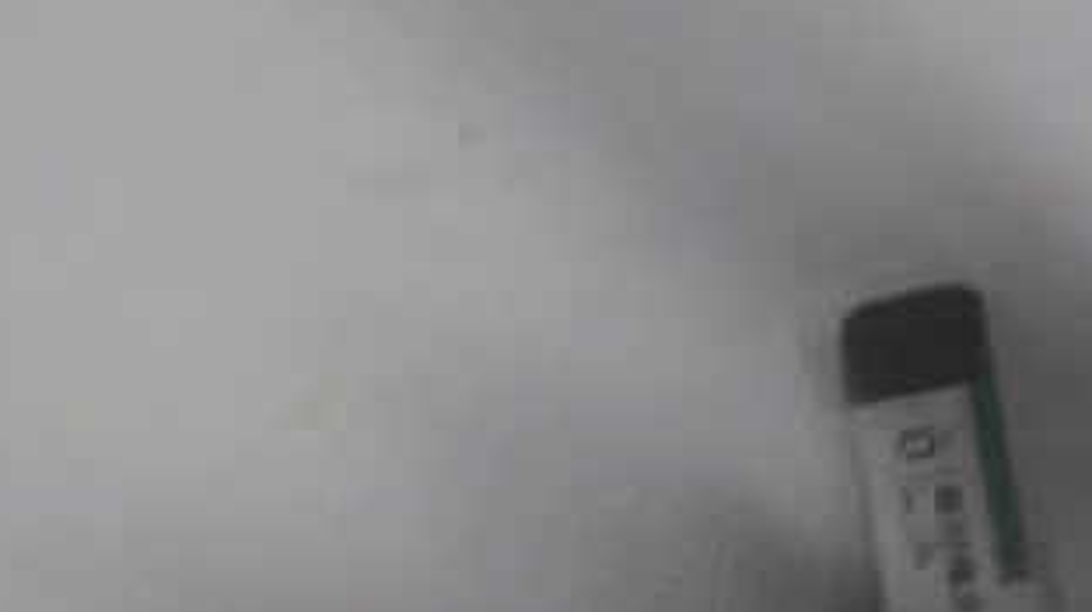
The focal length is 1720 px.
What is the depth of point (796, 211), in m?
0.186
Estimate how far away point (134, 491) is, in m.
0.180
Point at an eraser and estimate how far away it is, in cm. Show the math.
Location: (960, 603)
Endpoints: (881, 609), (1047, 584)
Size in pixels = √((1047 − 881)² + (609 − 584)²) = 168 px
Physical size ≈ 1.7 cm
Distance = focal length × physical size ÷ size in pixels = 1720 × 1.7 ÷ 168 = 17.4 cm
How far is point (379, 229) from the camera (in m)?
0.182
